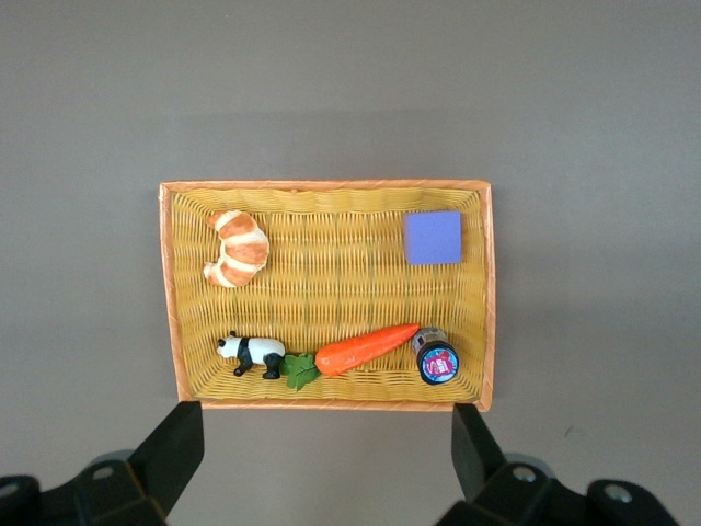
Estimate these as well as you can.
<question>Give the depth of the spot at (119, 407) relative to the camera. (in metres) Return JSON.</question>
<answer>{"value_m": 0.605}</answer>
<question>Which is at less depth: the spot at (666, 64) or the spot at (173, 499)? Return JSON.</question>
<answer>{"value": "spot at (173, 499)"}</answer>
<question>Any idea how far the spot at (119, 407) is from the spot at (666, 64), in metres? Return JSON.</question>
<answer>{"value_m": 0.866}</answer>
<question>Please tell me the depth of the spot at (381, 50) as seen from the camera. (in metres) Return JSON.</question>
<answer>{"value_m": 0.539}</answer>
